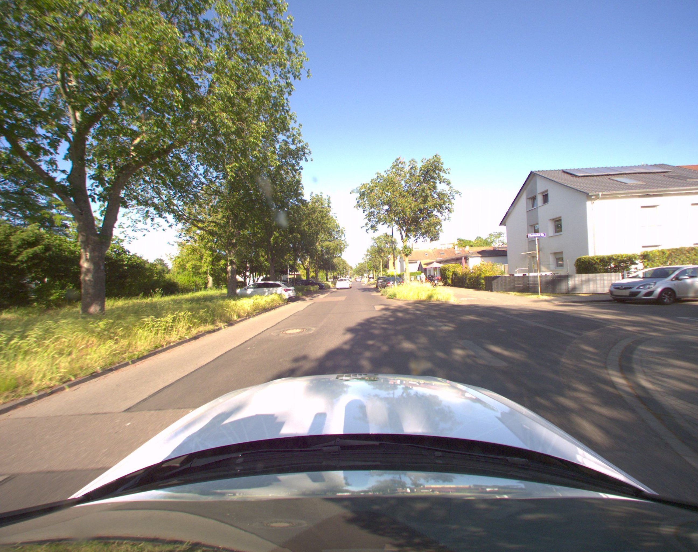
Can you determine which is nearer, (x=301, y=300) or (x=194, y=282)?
(x=301, y=300)

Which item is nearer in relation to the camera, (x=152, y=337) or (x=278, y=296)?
(x=152, y=337)

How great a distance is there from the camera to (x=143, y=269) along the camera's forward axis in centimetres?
1986

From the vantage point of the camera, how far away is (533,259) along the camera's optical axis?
79.7ft

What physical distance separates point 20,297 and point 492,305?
22912mm

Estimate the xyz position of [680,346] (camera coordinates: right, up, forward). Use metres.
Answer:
(6.19, -1.35, 4.94)

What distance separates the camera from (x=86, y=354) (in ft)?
16.6

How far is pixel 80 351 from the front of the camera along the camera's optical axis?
209 inches

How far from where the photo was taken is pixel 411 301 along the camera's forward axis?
49.9 feet

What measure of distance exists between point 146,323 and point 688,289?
59.4ft

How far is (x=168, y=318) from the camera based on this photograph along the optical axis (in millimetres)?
7125

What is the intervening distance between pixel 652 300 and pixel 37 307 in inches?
1086

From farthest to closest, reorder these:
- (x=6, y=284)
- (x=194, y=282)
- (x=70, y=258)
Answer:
(x=194, y=282) > (x=70, y=258) > (x=6, y=284)

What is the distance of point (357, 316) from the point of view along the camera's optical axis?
9655 mm

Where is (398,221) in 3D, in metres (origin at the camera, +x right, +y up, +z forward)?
(3.16, 3.63, 18.33)

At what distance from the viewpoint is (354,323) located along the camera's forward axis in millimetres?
8359

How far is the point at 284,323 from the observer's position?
9100mm

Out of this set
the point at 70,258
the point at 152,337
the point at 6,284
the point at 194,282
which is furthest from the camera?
the point at 194,282

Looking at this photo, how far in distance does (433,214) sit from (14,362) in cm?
1824

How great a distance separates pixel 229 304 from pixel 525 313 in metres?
10.6

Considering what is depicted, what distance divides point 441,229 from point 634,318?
10.3m

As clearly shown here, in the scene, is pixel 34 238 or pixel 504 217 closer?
pixel 34 238

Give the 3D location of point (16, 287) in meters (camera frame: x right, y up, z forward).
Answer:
(-16.87, -0.63, 13.06)
